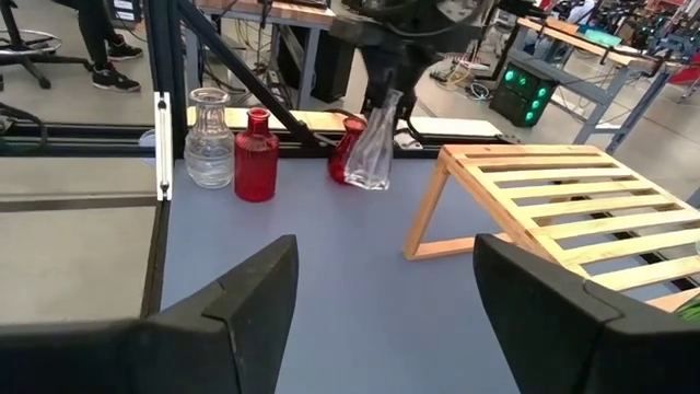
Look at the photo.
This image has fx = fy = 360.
> Looking down from my wrist, is the red vase located at (256, 152) off to my left?
yes
> remaining end effector advance to the red vase located at (256, 152)? Tell me briefly.
Around 0.359 m forward.
